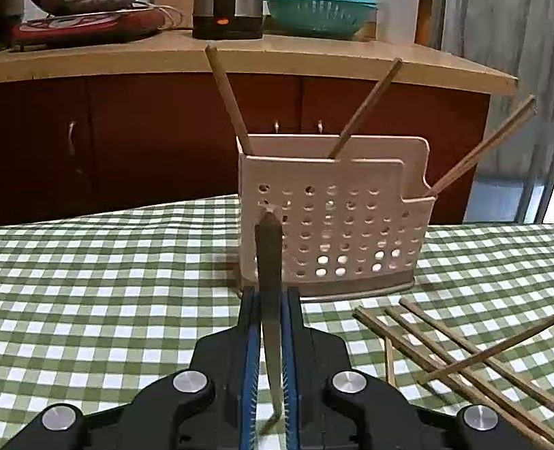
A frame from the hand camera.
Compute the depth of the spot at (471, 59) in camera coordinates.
143.2 cm.
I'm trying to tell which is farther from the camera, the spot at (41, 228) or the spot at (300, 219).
The spot at (41, 228), by depth.
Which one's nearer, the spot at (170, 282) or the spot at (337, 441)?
It looks like the spot at (337, 441) is nearer.
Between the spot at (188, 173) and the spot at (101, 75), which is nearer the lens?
Should be the spot at (101, 75).
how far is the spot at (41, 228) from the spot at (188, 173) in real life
About 30.2 cm, straight-line.
